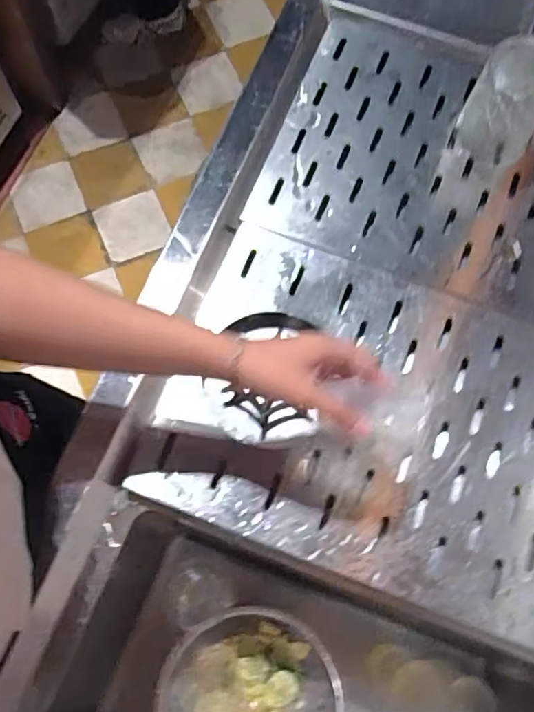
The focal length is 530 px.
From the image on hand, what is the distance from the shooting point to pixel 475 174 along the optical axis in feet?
2.211

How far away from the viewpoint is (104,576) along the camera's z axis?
476mm

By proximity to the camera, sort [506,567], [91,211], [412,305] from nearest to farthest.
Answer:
[506,567]
[412,305]
[91,211]

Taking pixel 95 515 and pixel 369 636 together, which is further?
pixel 369 636

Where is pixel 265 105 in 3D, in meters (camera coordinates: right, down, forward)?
(-0.004, -0.289, 0.686)

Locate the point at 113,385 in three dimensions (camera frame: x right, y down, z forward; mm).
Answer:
(-158, 35, 536)

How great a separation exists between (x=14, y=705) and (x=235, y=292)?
449mm

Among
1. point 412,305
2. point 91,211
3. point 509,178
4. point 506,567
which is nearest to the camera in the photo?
point 506,567

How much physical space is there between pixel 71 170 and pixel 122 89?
13.64 inches

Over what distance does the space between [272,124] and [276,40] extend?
0.125 meters

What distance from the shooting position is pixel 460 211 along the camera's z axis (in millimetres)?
651

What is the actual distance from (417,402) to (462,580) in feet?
0.584

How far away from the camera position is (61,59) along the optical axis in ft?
5.768

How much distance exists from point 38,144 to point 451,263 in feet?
4.613

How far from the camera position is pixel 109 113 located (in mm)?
1705

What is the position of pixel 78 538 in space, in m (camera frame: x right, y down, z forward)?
(-0.179, 0.176, 0.475)

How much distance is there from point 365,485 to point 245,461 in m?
0.120

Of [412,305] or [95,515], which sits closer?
[95,515]

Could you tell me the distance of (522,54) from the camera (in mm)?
615

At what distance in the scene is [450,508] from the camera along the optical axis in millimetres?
504

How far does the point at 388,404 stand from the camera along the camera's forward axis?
1.769 feet

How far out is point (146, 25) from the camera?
1853 millimetres

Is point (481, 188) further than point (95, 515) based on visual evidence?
Yes
